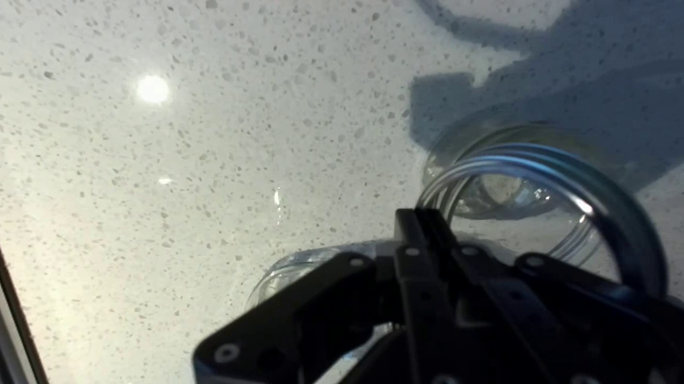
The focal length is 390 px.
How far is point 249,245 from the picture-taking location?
244mm

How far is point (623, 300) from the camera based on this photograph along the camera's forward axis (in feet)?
0.335

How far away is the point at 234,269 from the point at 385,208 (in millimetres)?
104

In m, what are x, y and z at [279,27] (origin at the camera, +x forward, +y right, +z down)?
(0.192, -0.032, -0.082)

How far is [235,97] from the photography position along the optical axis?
20.4 centimetres

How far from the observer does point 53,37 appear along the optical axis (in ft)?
0.605

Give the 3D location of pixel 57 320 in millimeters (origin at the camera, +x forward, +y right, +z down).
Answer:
(256, -188, 83)

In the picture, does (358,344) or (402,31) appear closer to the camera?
(358,344)

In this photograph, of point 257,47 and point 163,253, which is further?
point 163,253

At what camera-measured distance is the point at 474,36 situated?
0.662 feet

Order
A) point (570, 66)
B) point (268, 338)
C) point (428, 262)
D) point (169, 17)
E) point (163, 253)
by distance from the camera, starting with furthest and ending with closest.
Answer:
point (163, 253), point (570, 66), point (169, 17), point (428, 262), point (268, 338)

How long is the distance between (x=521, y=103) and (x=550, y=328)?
166mm

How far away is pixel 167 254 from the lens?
0.242 metres

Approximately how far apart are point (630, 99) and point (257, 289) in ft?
0.831

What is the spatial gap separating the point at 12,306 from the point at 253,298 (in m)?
0.149

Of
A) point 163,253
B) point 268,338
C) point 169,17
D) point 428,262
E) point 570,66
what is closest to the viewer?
point 268,338

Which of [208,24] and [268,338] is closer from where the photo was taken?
[268,338]

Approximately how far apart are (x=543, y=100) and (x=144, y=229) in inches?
9.53

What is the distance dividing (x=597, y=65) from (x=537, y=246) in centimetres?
11.9

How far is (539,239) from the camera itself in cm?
26.4

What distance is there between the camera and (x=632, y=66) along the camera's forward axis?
8.51 inches

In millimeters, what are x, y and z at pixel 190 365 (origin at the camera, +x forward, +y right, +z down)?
(79, -31, 35)

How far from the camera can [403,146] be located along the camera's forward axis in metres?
0.225
